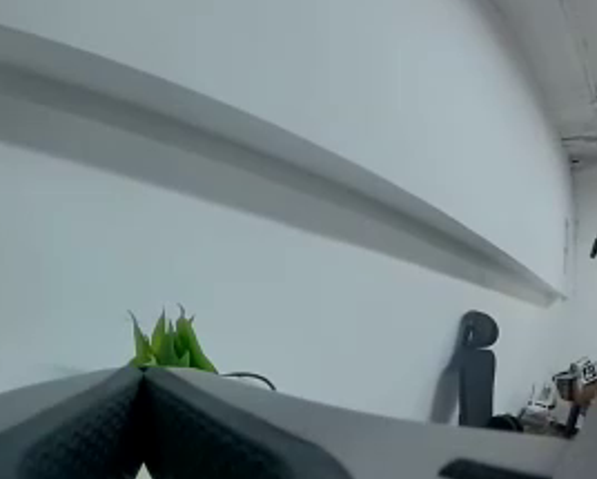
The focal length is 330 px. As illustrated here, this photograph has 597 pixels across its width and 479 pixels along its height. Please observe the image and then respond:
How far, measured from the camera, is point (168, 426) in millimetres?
89

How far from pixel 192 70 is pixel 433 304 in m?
1.287

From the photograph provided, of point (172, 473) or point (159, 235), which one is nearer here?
point (172, 473)

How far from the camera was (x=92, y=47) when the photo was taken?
1.241ft

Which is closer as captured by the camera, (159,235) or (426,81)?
(159,235)

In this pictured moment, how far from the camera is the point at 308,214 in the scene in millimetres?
925

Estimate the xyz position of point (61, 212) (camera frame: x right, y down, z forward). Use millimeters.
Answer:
(-414, -43, 494)

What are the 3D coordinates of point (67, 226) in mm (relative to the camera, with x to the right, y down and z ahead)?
(-404, -18, 504)

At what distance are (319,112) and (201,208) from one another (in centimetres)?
31.7

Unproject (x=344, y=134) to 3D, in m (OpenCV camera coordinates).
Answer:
(0.105, -0.220, 0.745)

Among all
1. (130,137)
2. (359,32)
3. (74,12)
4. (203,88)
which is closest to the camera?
(74,12)

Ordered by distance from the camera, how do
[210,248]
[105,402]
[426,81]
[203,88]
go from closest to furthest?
[105,402]
[203,88]
[210,248]
[426,81]

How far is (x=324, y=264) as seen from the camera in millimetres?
969

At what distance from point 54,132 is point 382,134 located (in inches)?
29.00

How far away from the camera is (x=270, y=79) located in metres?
0.607

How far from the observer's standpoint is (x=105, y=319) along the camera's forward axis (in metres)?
0.561

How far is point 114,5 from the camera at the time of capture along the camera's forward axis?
39.5 centimetres

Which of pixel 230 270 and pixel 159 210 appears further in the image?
pixel 230 270

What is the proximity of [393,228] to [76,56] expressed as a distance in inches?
41.83

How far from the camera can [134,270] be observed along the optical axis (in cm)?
60.0

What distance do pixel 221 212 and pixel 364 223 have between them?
509 mm

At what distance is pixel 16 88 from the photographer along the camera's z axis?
16.47 inches

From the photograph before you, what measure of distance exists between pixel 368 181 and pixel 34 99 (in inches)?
31.22
